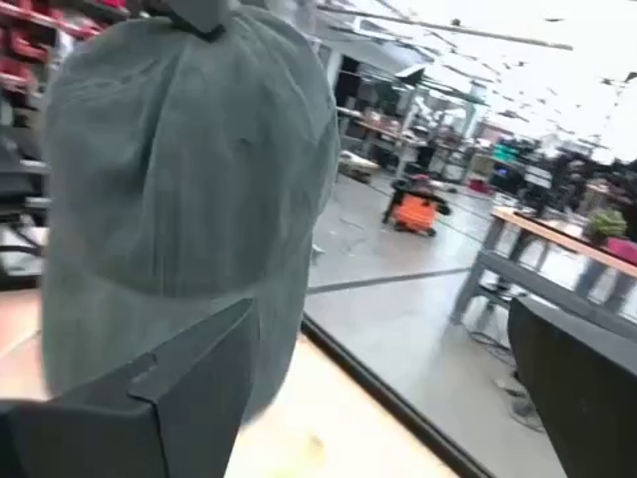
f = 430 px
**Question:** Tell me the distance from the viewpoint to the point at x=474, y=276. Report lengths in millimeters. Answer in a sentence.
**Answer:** Relative to the camera, the point at x=474, y=276 sits at a depth of 2785 millimeters.

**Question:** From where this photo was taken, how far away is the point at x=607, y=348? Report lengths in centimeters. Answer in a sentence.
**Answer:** The camera is separated from the point at x=607, y=348 by 7.2 centimeters.

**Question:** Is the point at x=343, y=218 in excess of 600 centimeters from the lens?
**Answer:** No.

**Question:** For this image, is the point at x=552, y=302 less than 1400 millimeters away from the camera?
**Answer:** No.

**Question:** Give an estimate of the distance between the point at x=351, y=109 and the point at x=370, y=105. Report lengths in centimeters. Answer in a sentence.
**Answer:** In the real scene, the point at x=351, y=109 and the point at x=370, y=105 are separated by 27.1 centimeters, point to point.

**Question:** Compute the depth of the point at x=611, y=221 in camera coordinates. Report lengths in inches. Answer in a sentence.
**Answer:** The point at x=611, y=221 appears at a camera distance of 90.3 inches.

